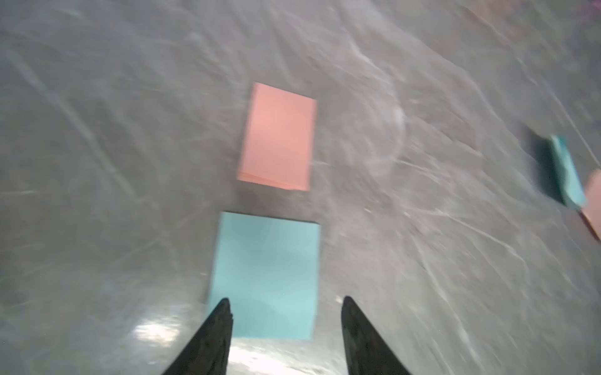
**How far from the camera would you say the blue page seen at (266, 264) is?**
Looks like 154 millimetres.

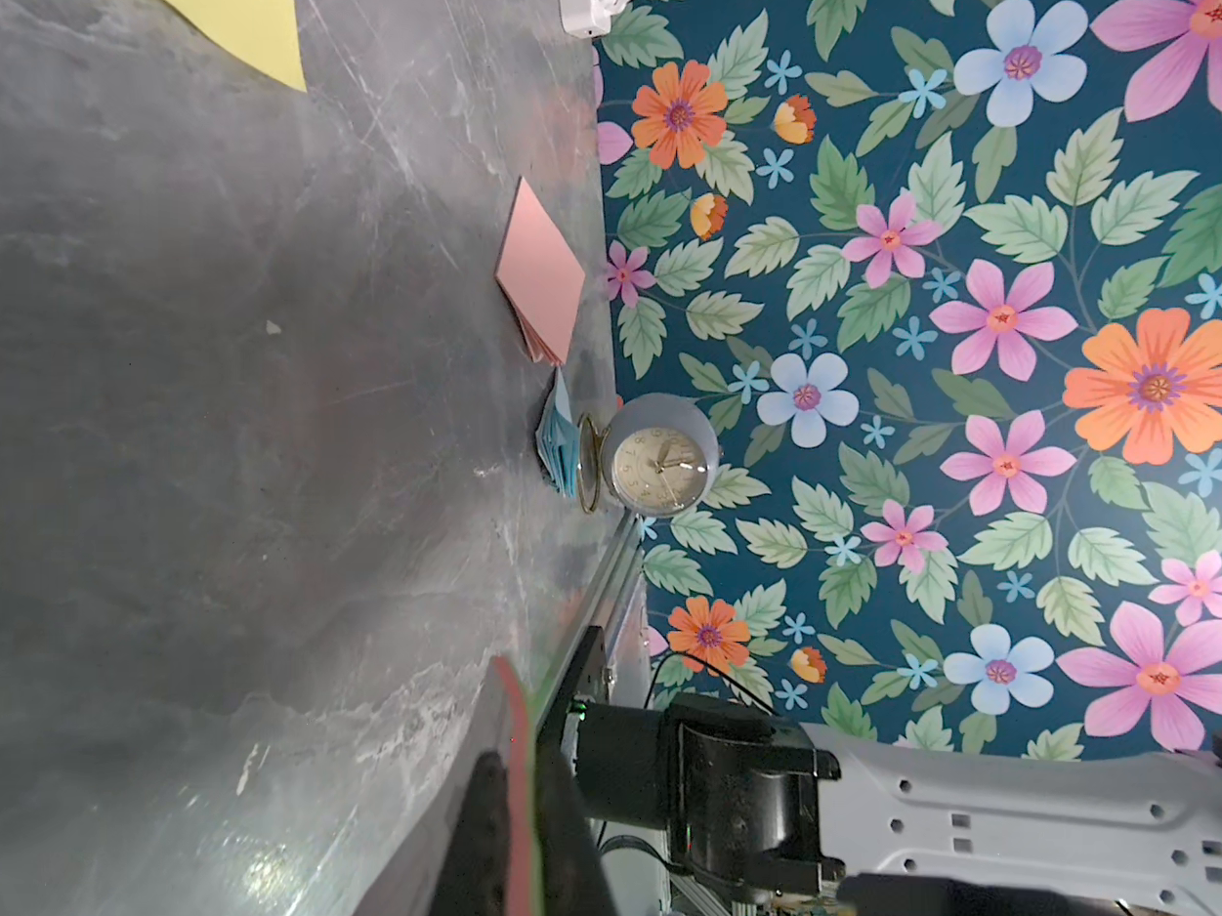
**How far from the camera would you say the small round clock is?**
Looks like 482 millimetres.

